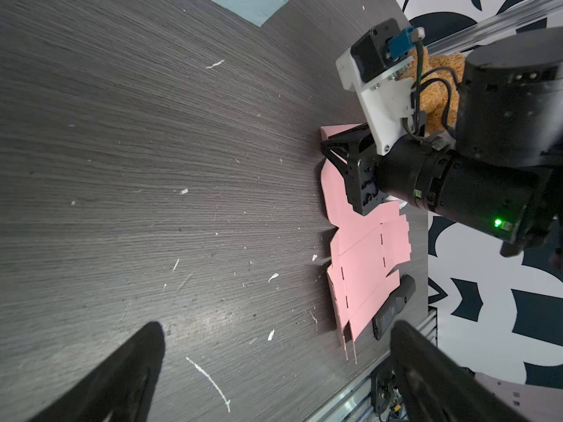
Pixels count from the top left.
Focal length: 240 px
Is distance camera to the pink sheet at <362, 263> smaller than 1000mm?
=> yep
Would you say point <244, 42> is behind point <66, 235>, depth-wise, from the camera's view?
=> yep
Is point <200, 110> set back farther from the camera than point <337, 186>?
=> nope
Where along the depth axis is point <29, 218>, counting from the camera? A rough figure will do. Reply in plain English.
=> 135mm, roughly.
